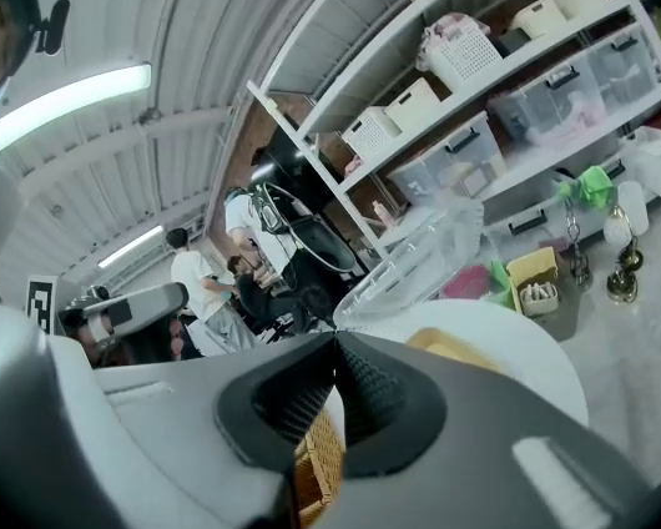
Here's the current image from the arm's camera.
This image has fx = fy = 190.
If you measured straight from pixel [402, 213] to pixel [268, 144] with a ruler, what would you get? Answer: 1.20 meters
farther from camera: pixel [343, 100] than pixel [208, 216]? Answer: no
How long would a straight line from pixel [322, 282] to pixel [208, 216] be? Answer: 4.03 meters
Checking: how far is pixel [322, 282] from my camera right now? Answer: 1.21 meters
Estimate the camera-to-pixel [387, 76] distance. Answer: 0.84 meters
